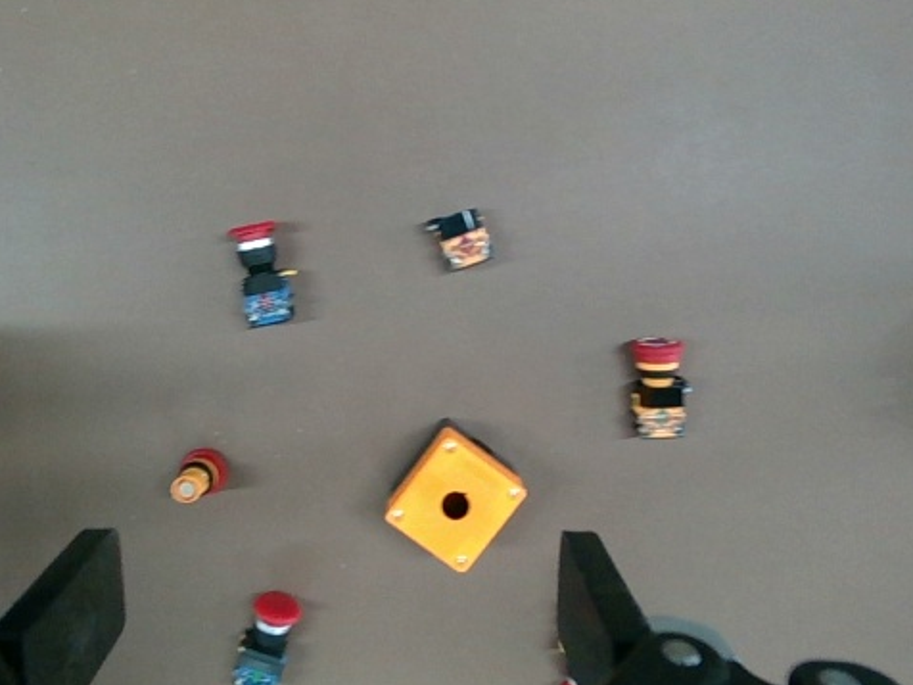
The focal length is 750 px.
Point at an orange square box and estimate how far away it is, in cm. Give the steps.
Location: (459, 496)
Endpoints: (421, 546), (490, 452)
Apparent size = √((490 − 421)² + (546 − 452)²) = 117 px
Real size ≈ 8.6 cm
Distance = focal length × real size / apparent size = 750 × 8.6 / 117 = 55.1 cm
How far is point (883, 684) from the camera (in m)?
0.098
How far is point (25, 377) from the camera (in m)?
0.606
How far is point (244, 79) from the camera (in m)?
0.582
